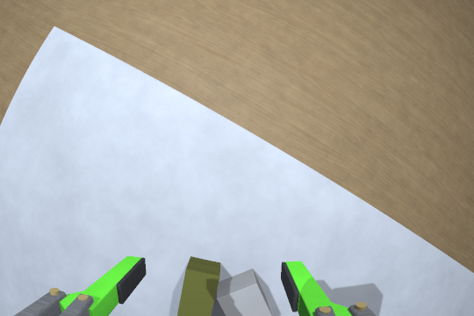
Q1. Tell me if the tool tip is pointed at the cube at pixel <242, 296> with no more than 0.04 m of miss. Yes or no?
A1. No.

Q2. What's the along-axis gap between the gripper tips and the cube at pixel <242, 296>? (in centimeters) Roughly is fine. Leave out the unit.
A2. 10

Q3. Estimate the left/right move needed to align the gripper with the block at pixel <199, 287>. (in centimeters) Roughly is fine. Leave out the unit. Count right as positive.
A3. -2

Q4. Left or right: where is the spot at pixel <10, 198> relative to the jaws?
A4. left

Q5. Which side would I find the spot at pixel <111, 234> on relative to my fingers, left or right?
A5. left

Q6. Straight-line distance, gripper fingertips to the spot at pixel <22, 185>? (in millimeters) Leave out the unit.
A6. 302

